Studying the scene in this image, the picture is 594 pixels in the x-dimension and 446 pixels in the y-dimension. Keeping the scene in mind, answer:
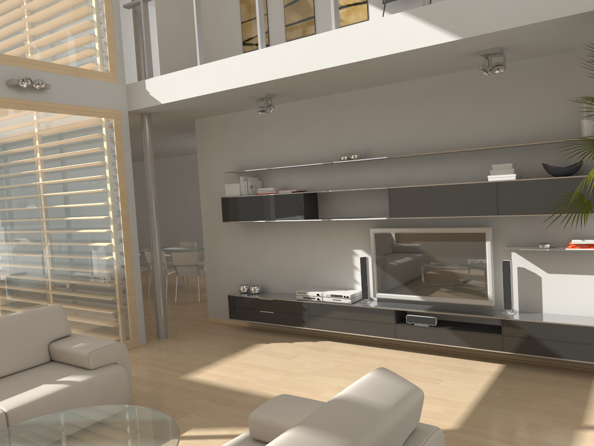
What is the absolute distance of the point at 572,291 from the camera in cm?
445

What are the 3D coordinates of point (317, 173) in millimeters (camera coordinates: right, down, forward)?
(226, -554, 5809)

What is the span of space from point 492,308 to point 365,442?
3414 mm

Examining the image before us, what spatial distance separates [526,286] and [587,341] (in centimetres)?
69

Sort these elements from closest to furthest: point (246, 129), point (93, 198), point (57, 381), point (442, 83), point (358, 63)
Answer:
point (57, 381), point (358, 63), point (442, 83), point (93, 198), point (246, 129)

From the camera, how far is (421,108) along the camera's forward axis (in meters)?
5.07

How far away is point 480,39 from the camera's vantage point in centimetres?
378

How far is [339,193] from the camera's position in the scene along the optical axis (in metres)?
5.67

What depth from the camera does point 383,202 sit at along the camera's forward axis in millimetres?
5382

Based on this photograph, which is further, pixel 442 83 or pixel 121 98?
pixel 121 98

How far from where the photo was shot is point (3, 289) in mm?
4723

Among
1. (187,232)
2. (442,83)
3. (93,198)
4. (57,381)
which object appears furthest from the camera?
(187,232)

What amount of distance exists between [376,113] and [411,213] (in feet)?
3.83

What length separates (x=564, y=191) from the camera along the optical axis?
13.6 feet

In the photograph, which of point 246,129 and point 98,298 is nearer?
point 98,298

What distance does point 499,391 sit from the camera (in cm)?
408

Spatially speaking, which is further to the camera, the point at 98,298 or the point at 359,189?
the point at 98,298

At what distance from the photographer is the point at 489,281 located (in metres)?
4.74

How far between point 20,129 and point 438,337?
4413 mm

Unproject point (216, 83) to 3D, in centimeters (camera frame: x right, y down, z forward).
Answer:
(-79, -138, 509)

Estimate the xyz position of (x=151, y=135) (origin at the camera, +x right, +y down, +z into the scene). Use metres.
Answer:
(-1.72, -1.03, 6.07)

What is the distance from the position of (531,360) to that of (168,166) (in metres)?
9.96

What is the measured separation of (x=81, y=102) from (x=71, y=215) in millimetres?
1196
